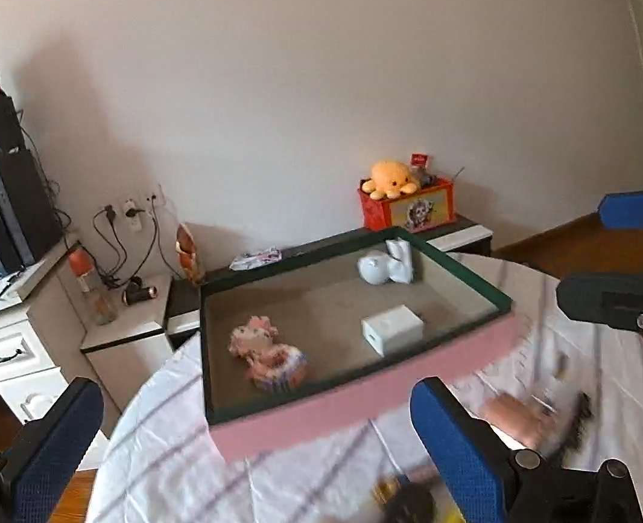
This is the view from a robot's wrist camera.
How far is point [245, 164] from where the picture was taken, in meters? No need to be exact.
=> 1.30 meters or so.
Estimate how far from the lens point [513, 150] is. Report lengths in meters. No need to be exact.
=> About 1.63 meters from the camera.
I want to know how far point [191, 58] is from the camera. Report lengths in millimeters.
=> Roughly 1111 millimeters.
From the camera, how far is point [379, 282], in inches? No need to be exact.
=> Somewhere near 18 inches.
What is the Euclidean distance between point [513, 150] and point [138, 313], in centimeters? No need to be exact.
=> Best guess: 180 centimeters.
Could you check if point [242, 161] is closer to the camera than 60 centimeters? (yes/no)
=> No
